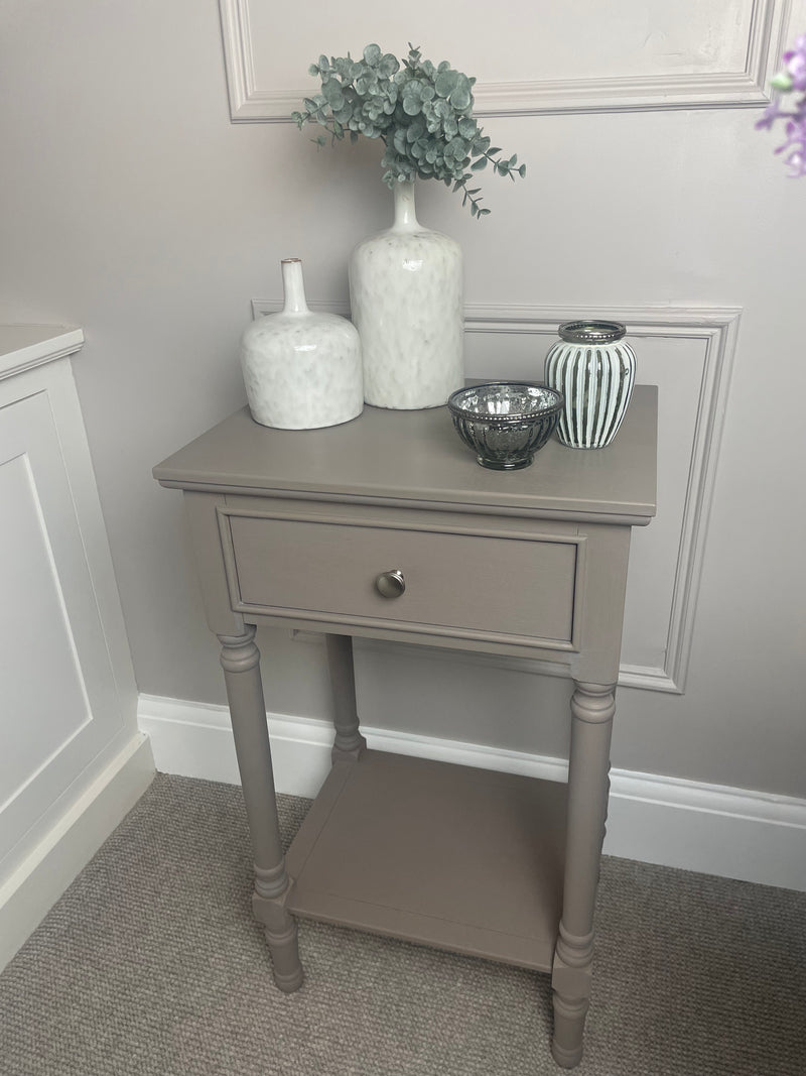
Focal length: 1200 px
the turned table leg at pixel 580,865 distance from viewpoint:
1.3 m
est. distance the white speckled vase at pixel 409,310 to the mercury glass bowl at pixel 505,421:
0.2 m
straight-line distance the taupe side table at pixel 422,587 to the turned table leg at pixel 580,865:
0.4 m
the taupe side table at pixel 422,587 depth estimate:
1.2 m
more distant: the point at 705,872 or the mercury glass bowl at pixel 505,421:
The point at 705,872
